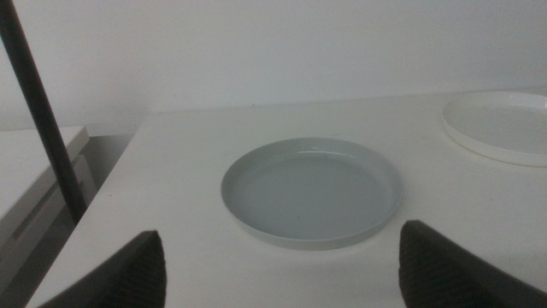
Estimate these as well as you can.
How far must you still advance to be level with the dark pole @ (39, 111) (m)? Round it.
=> 0.29m from the fingertips.
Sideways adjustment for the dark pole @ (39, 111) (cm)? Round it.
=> Approximately 24cm to the left.
